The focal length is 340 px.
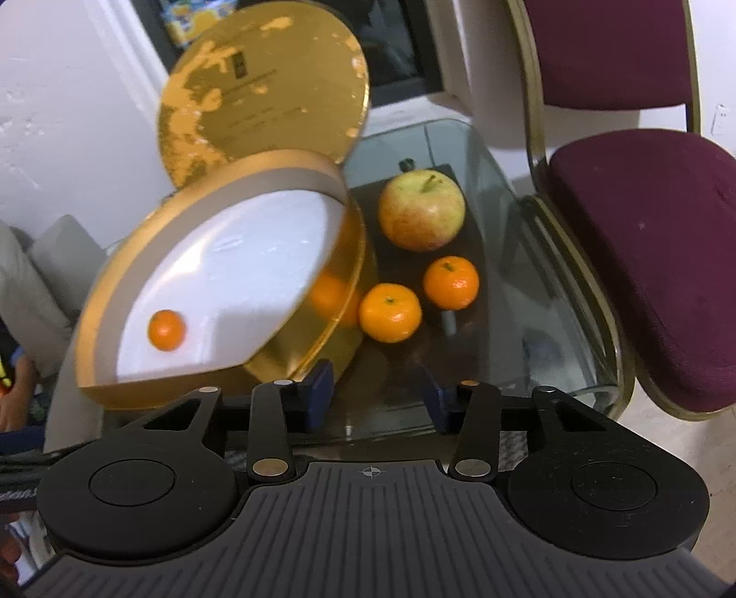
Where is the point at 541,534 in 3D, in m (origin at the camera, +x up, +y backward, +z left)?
(-0.037, -0.040, -0.025)

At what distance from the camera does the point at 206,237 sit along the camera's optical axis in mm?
429

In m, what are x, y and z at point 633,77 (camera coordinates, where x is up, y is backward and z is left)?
(0.324, -0.324, -0.381)

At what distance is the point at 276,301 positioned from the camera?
321 millimetres

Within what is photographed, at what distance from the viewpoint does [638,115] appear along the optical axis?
0.394 metres

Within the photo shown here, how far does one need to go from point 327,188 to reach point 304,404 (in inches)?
13.33

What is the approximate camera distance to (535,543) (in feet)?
0.123

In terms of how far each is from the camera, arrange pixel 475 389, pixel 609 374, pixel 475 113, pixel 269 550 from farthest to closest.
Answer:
pixel 475 113
pixel 609 374
pixel 475 389
pixel 269 550

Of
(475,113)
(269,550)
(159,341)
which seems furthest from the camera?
(475,113)

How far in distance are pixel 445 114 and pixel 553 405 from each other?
22.78 inches

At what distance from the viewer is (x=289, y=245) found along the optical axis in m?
0.366

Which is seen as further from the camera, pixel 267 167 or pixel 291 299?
pixel 267 167

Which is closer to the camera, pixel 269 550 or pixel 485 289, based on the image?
pixel 269 550

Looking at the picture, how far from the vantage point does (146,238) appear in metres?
0.403

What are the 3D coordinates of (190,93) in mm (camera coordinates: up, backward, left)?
(322, -421, 298)

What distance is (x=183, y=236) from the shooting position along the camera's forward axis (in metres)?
0.445

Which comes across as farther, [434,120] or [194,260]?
[434,120]

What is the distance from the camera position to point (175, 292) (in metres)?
0.377

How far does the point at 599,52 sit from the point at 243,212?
0.552 m

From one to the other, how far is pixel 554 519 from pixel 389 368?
0.245m

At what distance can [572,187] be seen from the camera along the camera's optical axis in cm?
35.3

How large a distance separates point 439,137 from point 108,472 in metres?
0.568

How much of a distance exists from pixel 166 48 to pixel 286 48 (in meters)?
0.274
